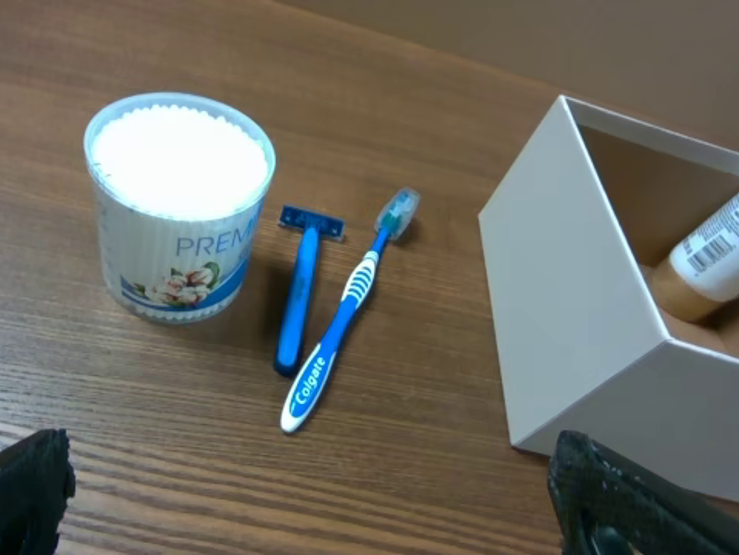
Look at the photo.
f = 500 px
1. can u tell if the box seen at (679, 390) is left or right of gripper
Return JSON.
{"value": "right"}
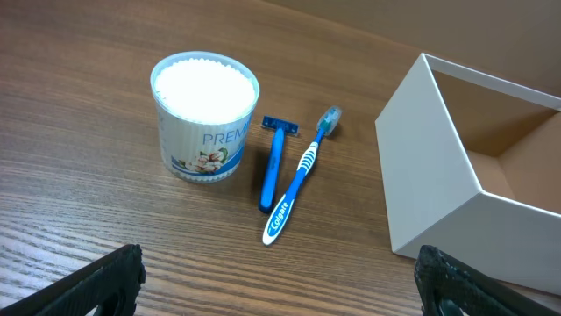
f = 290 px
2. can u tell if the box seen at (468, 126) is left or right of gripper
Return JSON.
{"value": "right"}
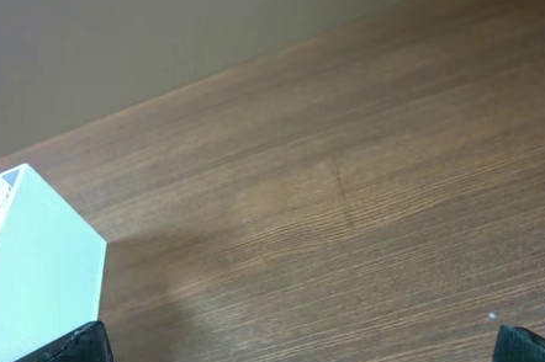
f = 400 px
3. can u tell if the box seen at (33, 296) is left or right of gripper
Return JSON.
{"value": "left"}
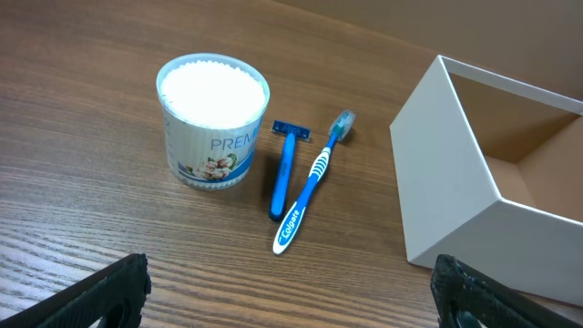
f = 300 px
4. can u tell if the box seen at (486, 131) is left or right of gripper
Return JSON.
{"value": "right"}
